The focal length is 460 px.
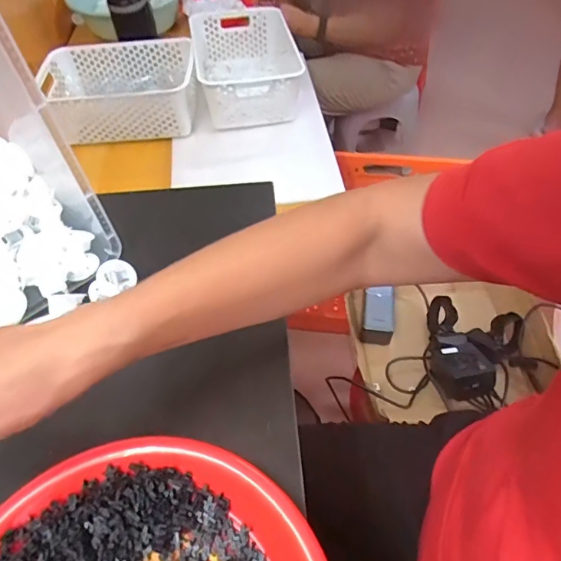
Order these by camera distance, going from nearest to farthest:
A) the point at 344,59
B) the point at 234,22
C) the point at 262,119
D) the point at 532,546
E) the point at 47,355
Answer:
1. the point at 47,355
2. the point at 532,546
3. the point at 262,119
4. the point at 234,22
5. the point at 344,59

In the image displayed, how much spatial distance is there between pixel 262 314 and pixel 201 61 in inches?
37.78

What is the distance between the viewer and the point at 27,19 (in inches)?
40.10

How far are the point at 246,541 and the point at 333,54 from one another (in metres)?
1.310

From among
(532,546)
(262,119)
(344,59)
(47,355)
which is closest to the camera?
(47,355)

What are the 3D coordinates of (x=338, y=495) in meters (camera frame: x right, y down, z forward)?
(0.063, 0.235, 0.500)

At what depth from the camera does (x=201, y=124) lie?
945mm

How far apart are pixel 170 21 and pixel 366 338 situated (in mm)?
999

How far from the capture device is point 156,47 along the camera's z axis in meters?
0.963

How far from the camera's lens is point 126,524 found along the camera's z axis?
0.282m

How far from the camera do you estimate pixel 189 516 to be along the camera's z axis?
29.2cm

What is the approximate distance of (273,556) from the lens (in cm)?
27.7

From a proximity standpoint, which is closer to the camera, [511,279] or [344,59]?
[511,279]

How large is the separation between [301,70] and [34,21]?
644 millimetres

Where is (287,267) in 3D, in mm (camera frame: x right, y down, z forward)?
(5, -8, 293)

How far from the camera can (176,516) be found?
0.952ft

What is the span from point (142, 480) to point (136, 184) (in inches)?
22.02

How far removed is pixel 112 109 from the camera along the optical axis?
88.5 centimetres

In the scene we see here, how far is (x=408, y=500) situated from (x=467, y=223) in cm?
35.3

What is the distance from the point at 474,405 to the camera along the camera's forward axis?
2.301ft

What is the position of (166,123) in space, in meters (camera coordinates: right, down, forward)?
(-0.228, -0.314, 0.915)

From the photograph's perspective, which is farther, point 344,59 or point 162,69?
point 344,59

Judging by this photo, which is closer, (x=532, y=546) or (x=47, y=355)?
(x=47, y=355)
